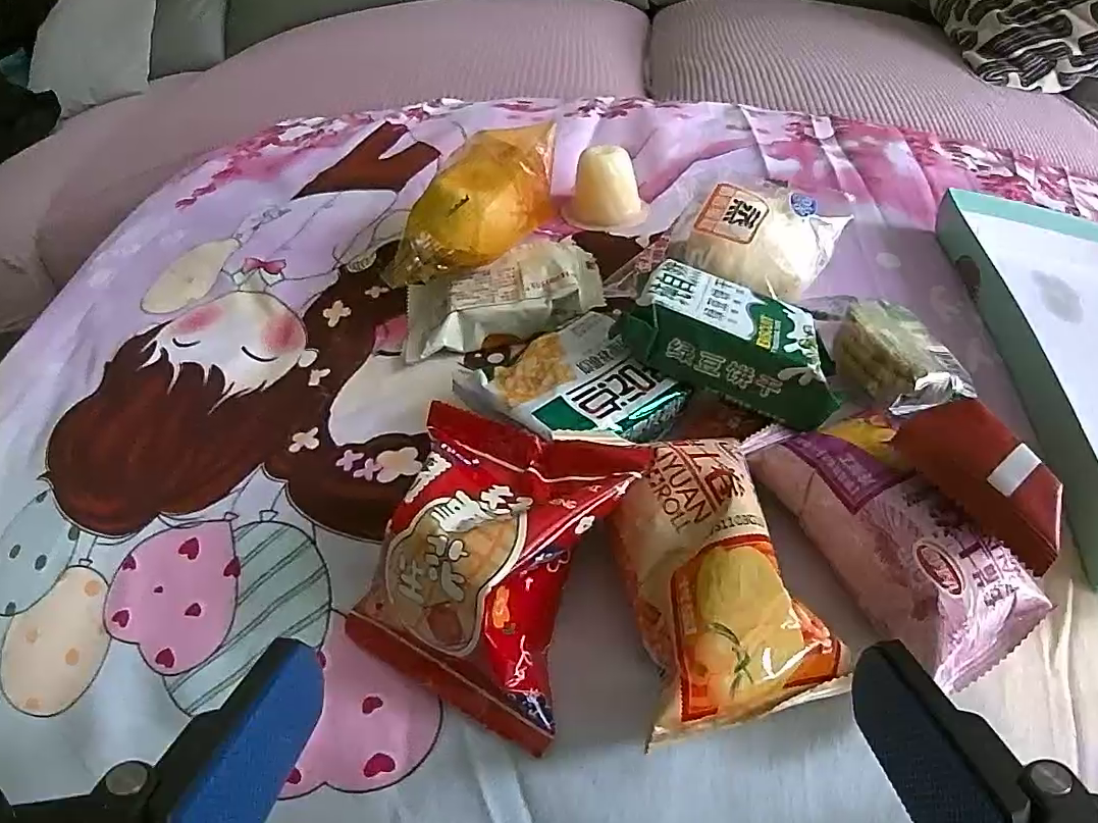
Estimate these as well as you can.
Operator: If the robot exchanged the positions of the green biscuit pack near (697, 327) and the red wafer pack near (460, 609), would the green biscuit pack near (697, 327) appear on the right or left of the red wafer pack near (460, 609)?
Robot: left
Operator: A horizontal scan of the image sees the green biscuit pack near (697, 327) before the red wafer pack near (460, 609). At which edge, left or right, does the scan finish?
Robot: left
